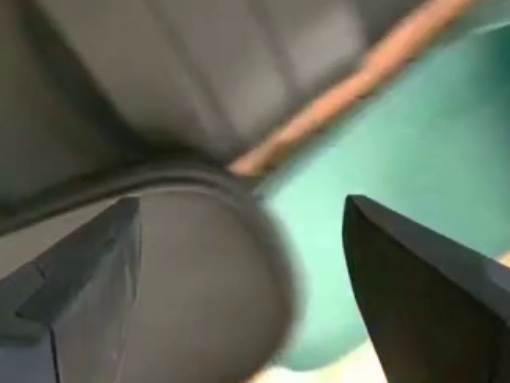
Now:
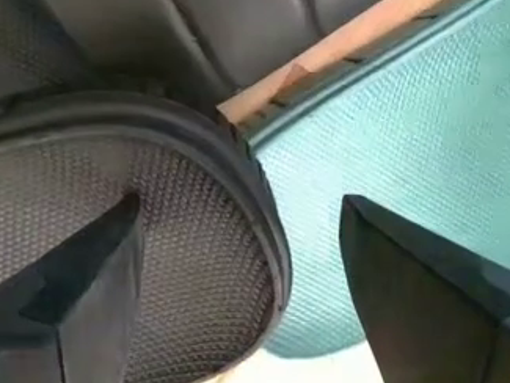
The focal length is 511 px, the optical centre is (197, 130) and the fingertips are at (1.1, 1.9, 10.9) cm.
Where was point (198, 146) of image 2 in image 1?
[223, 194]
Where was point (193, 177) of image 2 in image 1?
[220, 217]
